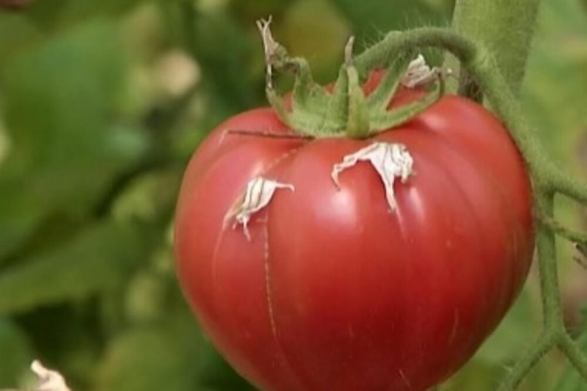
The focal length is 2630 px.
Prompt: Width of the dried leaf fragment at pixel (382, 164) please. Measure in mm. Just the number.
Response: 18

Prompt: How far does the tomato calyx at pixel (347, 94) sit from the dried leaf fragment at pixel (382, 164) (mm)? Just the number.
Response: 27

